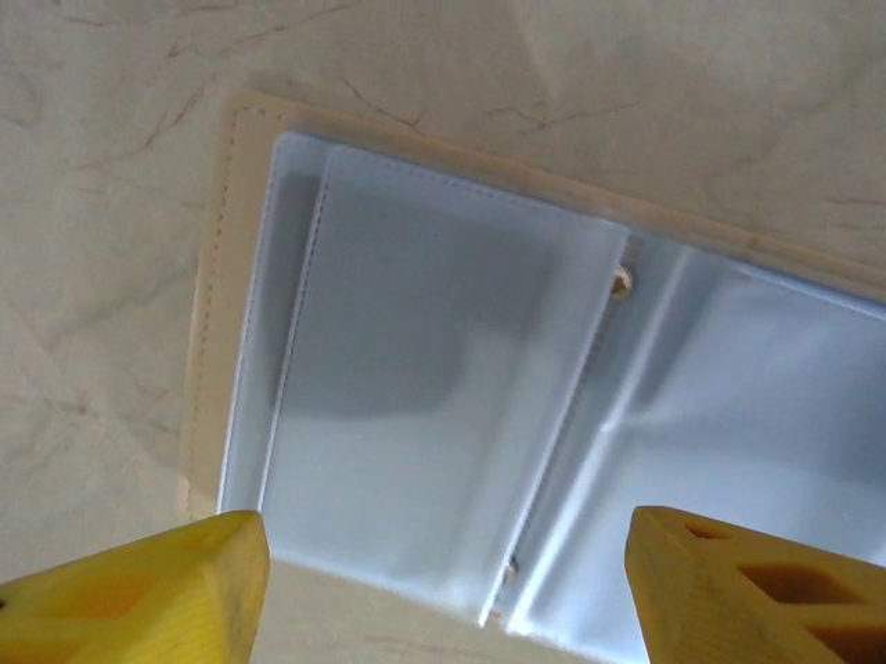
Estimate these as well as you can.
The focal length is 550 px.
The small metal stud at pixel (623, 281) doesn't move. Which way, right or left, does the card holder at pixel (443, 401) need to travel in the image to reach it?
right
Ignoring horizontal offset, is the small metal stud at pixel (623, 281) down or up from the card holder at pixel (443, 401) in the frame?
up
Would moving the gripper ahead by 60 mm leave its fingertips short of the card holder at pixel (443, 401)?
No.
